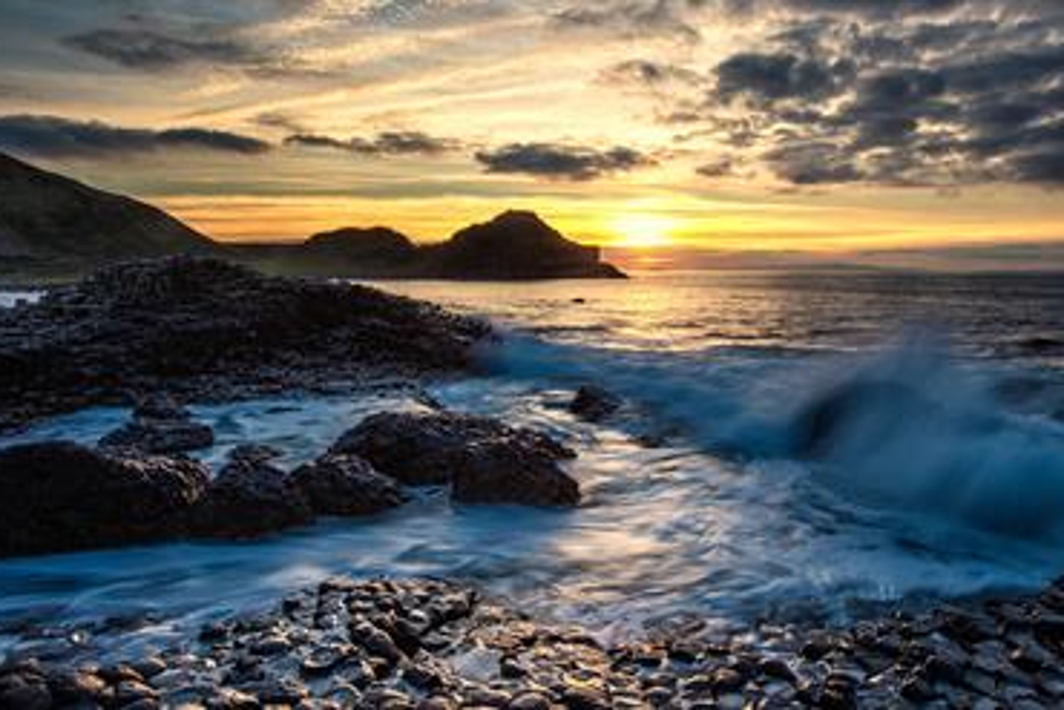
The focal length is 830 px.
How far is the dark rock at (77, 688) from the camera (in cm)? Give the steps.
Edges: (50, 690), (106, 684)
True size: about 26.3 cm
Size in the image = sqrt((106 - 50)^2 + (690 - 684)^2) = 56 px
Distance = focal length * true size / size in the image = 830 * 26.3 / 56 = 389.8 cm
